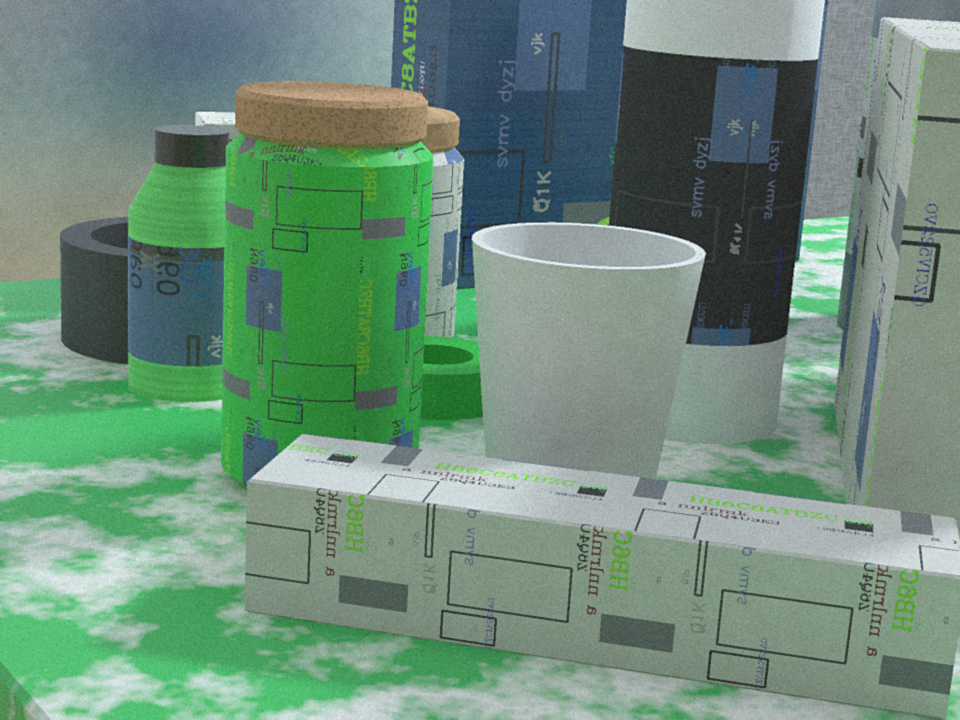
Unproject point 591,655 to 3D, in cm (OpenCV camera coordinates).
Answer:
(3.0, 8.0, 42.7)

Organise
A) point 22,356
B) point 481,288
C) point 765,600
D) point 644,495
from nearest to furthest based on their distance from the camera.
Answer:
point 765,600
point 644,495
point 481,288
point 22,356

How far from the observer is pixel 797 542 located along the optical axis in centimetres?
41.5

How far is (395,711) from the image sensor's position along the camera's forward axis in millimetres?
397

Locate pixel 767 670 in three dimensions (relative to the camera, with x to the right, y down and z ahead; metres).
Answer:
(0.076, 0.082, 0.417)

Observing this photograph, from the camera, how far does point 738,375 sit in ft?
2.04

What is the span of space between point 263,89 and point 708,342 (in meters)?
0.20

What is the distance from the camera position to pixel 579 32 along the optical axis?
0.87m

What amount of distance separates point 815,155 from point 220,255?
376.2cm

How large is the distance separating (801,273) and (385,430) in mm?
500

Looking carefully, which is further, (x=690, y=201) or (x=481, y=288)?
(x=690, y=201)

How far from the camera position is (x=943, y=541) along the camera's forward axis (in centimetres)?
42.2

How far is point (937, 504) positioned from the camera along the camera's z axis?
18.79 inches

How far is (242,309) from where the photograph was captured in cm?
52.0

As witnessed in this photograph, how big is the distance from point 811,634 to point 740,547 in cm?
2.9

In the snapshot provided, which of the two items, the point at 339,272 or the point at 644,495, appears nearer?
the point at 644,495

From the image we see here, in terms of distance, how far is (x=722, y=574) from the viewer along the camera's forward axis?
41.3 cm
